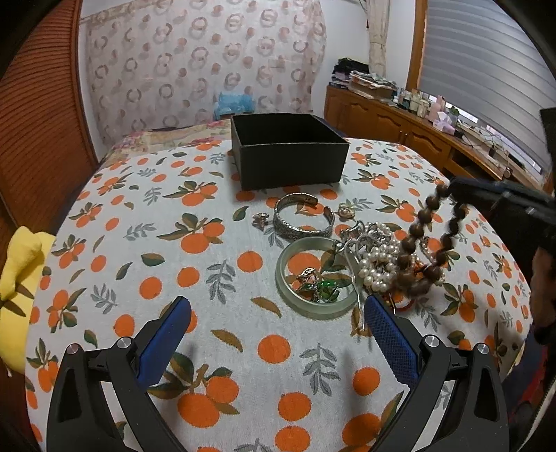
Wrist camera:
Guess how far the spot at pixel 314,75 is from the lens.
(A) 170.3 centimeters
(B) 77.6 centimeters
(A) 170.3 centimeters
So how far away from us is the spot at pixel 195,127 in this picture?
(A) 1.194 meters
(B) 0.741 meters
(A) 1.194 meters
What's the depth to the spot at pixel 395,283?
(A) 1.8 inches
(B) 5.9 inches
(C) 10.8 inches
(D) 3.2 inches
(B) 5.9 inches
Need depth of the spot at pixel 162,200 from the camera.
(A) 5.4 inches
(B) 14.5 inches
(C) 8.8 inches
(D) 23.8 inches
(C) 8.8 inches
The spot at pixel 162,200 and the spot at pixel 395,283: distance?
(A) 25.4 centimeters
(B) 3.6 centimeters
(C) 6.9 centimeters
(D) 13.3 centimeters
(A) 25.4 centimeters
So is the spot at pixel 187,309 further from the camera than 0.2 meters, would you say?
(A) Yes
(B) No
(B) No
